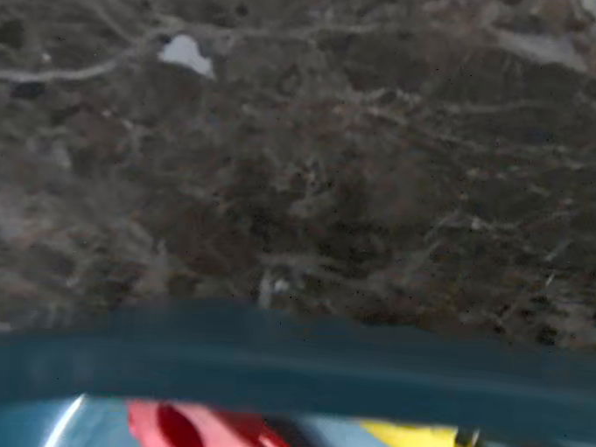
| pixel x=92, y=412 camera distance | 13 centimeters. |
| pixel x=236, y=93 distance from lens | 12 centimeters. |
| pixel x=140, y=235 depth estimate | 13 centimeters. |
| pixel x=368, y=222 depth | 13 centimeters. |
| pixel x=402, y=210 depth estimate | 13 centimeters. |
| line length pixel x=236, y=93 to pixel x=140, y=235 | 3 centimeters. |
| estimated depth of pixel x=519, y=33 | 12 centimeters. |
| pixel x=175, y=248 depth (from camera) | 13 centimeters. |
